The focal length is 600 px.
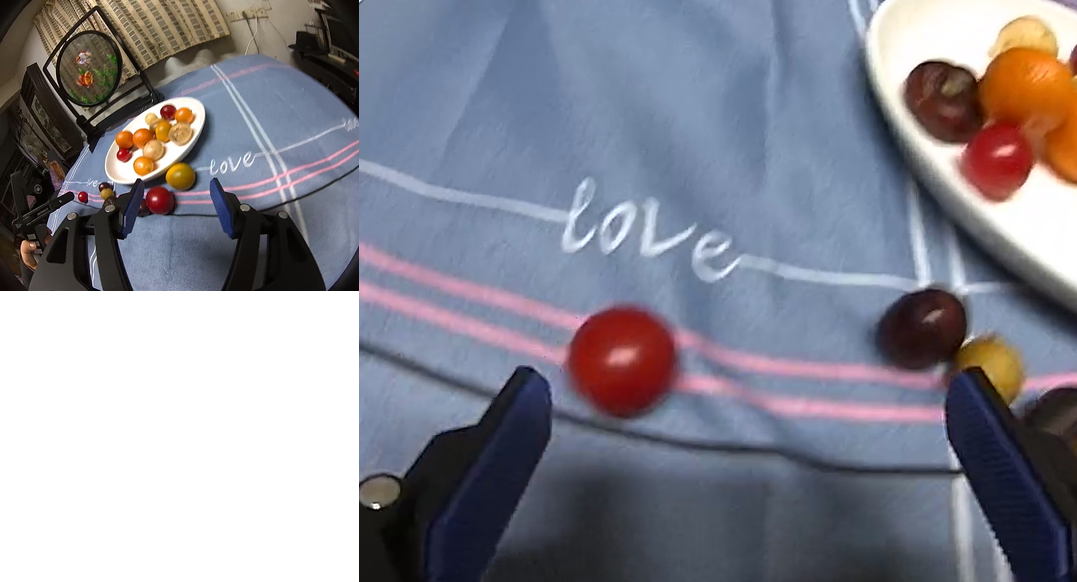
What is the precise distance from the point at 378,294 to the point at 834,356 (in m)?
0.152

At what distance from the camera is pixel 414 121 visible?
0.726ft

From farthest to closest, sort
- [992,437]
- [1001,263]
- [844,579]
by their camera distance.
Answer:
1. [1001,263]
2. [844,579]
3. [992,437]

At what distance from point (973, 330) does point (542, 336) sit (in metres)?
0.150

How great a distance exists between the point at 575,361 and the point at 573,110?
0.120 m

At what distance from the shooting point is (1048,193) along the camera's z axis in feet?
0.812

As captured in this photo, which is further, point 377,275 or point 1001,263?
point 1001,263

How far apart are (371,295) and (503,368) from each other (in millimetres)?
53

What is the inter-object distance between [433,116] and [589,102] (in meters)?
0.069

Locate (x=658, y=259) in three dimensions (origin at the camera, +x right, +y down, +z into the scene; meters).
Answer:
(-0.020, -0.011, 0.201)

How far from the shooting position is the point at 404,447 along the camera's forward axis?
0.499 ft

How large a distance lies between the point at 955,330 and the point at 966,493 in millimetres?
55

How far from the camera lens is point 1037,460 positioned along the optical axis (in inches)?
3.25

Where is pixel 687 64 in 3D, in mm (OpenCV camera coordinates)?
(-15, -102, 257)

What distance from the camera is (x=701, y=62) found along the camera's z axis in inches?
10.18

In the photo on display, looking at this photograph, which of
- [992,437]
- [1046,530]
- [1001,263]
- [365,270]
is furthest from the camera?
[1001,263]

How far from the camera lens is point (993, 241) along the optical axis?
20.0 centimetres

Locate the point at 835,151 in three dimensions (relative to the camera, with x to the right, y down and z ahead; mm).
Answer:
(48, -57, 236)

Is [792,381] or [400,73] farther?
[400,73]

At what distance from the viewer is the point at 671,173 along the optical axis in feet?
0.729

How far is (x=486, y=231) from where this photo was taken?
0.652ft

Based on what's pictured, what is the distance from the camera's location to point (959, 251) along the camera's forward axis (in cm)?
22.0

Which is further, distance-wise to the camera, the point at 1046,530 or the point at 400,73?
the point at 400,73
